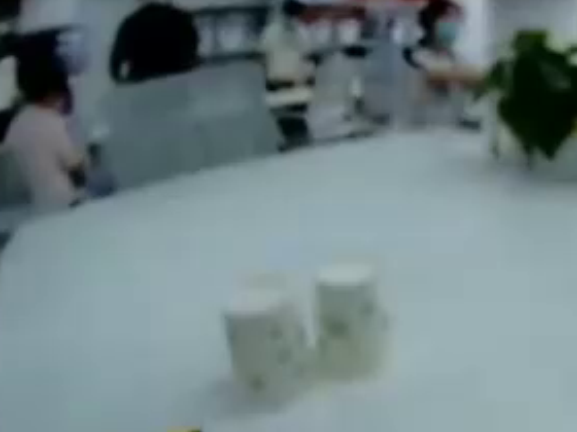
The spot at (246,385) has a depth from the camera of 12 inches.
The camera is separated from the spot at (97,99) by 41 inches.
The range from the camera to the spot at (499,272) is 18 inches.
Measured from the camera, the farther of the spot at (194,369) and the spot at (573,208) is the spot at (573,208).
